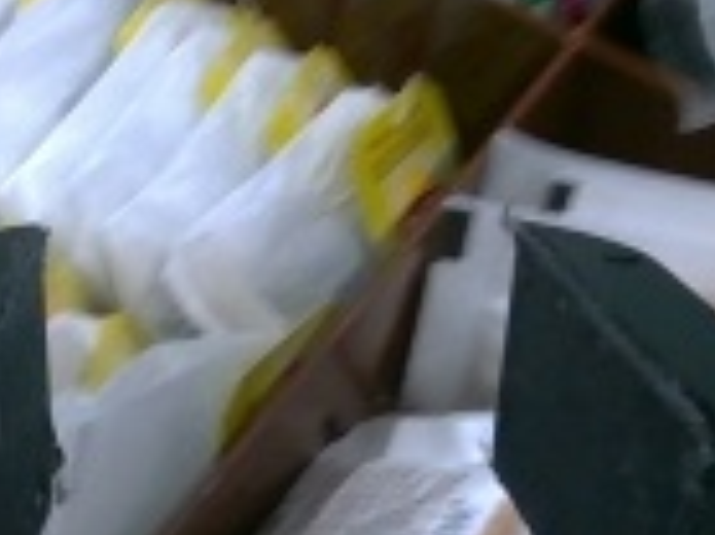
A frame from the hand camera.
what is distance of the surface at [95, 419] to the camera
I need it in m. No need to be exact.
0.13 m
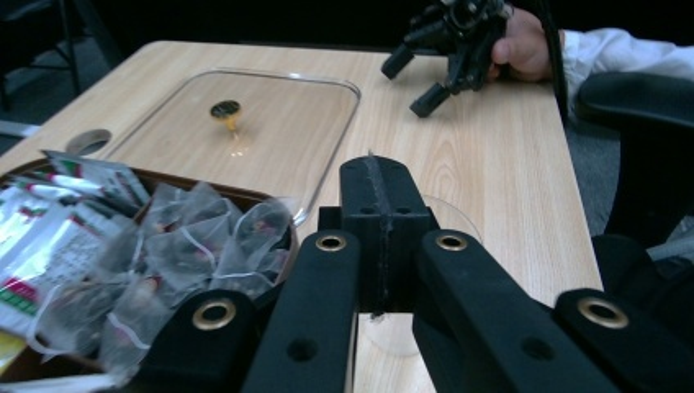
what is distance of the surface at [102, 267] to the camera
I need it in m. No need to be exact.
0.22 m
